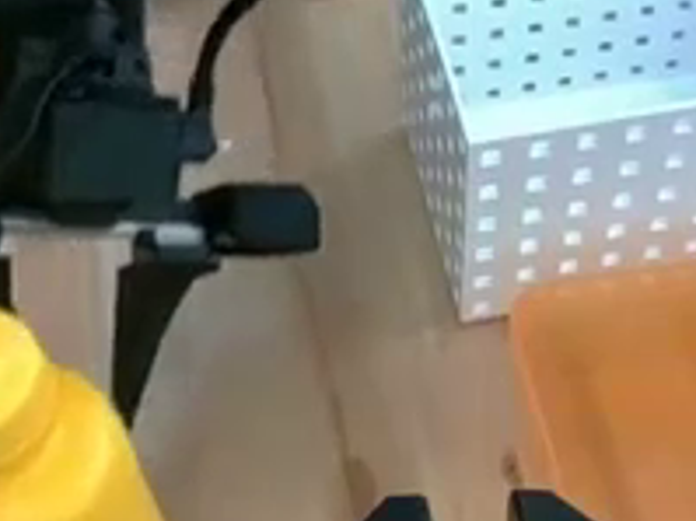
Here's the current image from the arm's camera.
Question: How far does the camera sit from the surface at (x=424, y=393)?
Answer: 519 millimetres

Question: How far is the surface at (x=606, y=386) to the surface at (x=267, y=22)?
Answer: 312 millimetres

Question: does the camera sit more than 600 millimetres from the surface at (x=106, y=519)
Answer: no

Question: Is the surface at (x=61, y=491) in front of the surface at (x=348, y=12), as seen from the camera?
Answer: yes

